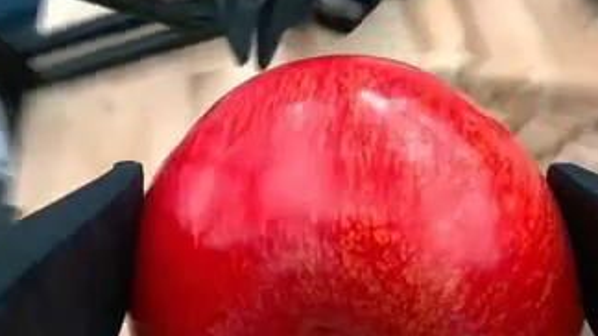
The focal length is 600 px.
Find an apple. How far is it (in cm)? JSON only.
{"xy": [358, 281], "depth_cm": 7.7}
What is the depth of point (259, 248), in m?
0.08
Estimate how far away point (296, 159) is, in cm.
8.3
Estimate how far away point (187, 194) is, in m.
0.09
